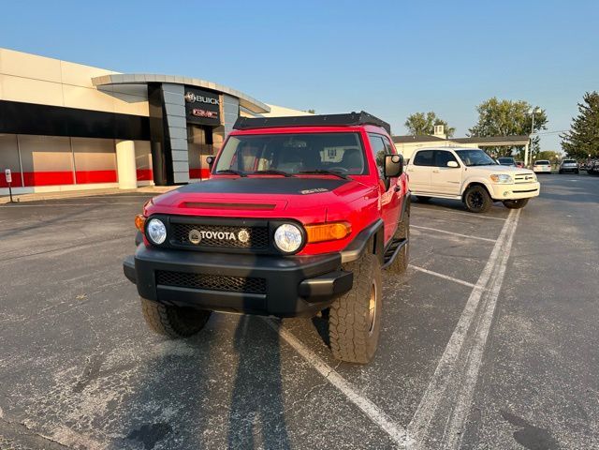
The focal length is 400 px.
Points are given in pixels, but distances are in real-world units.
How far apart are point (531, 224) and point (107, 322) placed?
9884mm

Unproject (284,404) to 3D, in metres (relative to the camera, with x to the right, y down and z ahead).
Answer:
(-0.10, 1.24, 2.79)

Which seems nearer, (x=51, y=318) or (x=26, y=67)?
(x=51, y=318)

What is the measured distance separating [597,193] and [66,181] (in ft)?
83.8

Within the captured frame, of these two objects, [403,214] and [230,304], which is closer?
[230,304]

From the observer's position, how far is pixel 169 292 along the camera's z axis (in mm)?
2945

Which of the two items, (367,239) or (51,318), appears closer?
(367,239)

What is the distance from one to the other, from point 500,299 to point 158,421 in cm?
401

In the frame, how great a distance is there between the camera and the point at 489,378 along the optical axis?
310 centimetres

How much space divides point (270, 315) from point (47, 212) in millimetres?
13742

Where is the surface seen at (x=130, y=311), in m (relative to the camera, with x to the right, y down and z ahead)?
(-1.90, 0.97, 4.55)

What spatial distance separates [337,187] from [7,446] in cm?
281

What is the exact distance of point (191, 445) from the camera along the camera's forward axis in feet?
7.89

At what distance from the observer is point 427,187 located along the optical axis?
1349 cm

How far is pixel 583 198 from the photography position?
16.0 meters

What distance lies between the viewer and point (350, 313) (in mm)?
3066

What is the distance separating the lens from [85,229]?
10305 mm

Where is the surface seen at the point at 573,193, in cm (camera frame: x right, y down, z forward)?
(1216, -139, 1797)

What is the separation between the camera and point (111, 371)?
3.28 metres

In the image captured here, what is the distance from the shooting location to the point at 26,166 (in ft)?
64.1

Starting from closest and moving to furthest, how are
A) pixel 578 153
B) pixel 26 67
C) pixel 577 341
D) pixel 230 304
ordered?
pixel 230 304, pixel 577 341, pixel 26 67, pixel 578 153

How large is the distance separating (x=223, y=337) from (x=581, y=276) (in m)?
5.14

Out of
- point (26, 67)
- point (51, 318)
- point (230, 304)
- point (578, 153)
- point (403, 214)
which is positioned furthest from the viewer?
point (578, 153)
